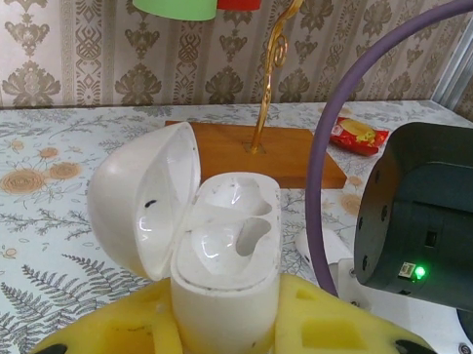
Determine the physical width of the white charging case at pixel <211, 237>.
[A] 0.044 m
[B] 0.080 m
=> [A] 0.044 m
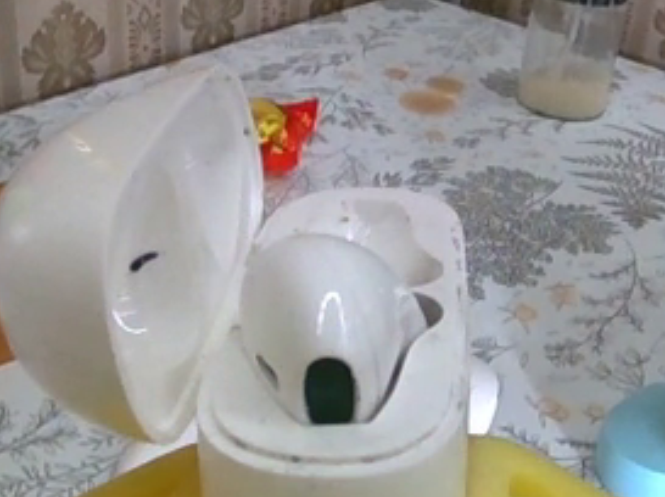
Determine the physical width of the white earbud at pixel <330, 320>.
=> 0.013 m
